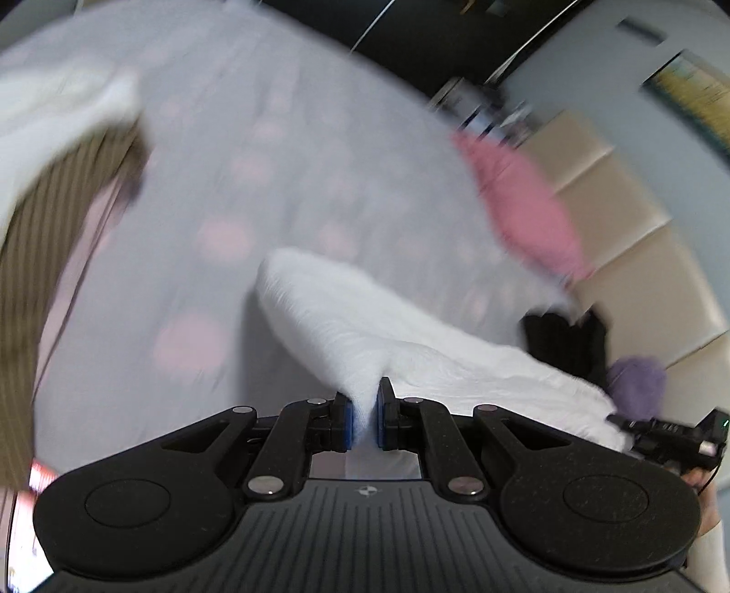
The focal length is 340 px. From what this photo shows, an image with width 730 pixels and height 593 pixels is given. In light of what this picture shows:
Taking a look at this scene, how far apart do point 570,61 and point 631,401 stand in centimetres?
209.3

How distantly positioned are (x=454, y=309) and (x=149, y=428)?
0.52m

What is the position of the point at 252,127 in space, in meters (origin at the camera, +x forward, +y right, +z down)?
(0.532, -0.208, -0.321)

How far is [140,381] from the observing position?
0.25m

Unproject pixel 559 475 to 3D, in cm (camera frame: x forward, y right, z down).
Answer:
(5.7, 4.0, 3.6)

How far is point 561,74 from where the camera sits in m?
1.56

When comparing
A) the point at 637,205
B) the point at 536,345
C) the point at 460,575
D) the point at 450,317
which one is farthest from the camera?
the point at 637,205

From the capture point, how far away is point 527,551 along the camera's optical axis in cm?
4.1

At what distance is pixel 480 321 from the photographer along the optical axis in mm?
658

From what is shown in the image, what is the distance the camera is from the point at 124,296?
10.90 inches

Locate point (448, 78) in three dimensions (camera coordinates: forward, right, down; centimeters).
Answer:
(197.8, 56.9, -160.1)

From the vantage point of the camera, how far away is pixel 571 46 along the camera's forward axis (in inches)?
58.58

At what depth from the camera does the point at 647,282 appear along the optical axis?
3.004ft

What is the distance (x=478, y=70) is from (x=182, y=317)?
8.300 feet

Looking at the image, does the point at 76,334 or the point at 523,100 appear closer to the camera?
the point at 76,334

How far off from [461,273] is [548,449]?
2.185 ft

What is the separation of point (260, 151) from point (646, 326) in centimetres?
124.4

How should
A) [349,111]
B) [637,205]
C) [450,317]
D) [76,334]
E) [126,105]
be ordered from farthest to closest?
[637,205]
[349,111]
[450,317]
[126,105]
[76,334]

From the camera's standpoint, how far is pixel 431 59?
6.146ft

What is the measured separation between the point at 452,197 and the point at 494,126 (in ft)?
3.58

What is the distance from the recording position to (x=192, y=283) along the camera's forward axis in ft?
1.09

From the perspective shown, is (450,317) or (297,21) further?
(297,21)

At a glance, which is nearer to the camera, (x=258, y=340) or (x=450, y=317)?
(x=258, y=340)
